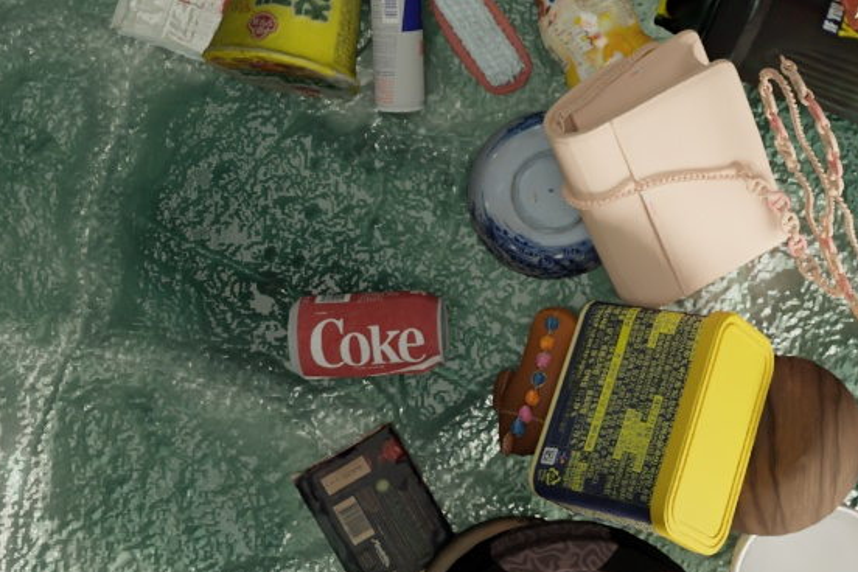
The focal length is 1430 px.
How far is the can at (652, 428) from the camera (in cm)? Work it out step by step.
Opposite edges: (725, 312), (657, 533)
Physical span ≈ 14.1 cm
Apparent span = √((725 - 657)² + (533 - 312)²) = 231 px
Depth = focal length × physical span / apparent span = 1430 × 14.1 / 231 = 87.3 cm
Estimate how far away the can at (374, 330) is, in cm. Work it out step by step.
Opposite edges: (288, 339), (443, 331)
Physical span ≈ 10.0 cm
Apparent span = √((443 - 288)² + (339 - 331)²) = 155 px
Depth = focal length × physical span / apparent span = 1430 × 10.0 / 155 = 92.3 cm
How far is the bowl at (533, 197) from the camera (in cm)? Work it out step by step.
Opposite edges: (511, 121), (571, 277)
Physical span ≈ 10.8 cm
Apparent span = √((571 - 511)² + (277 - 121)²) = 167 px
Depth = focal length × physical span / apparent span = 1430 × 10.8 / 167 = 92.5 cm
